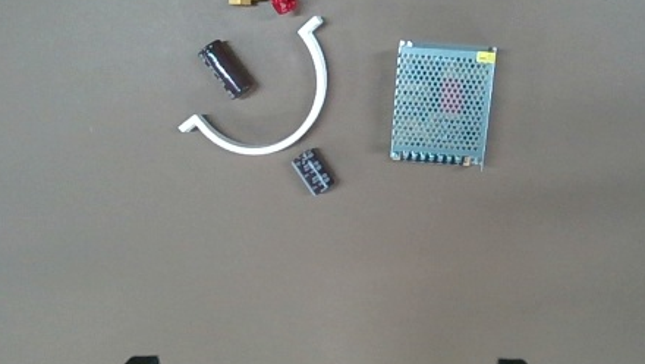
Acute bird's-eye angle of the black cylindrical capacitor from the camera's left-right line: 53°
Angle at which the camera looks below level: 74°
